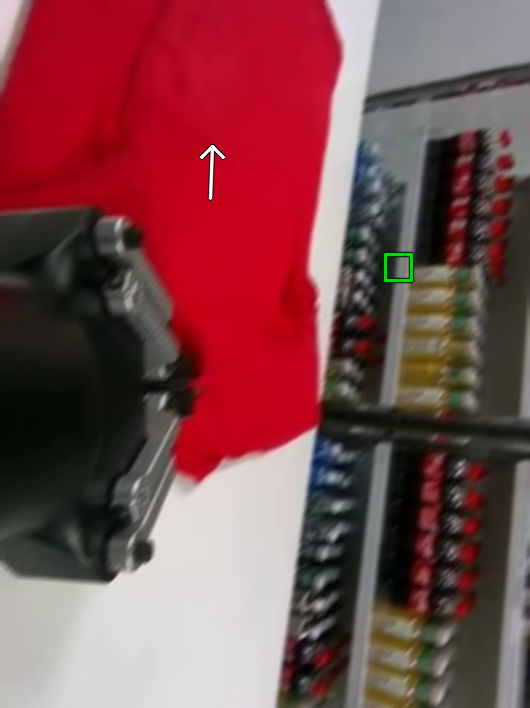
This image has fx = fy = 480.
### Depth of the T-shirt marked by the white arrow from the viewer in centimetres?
38.6cm

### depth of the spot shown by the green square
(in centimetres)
142.7cm

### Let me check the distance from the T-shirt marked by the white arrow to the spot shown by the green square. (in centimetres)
113.0cm

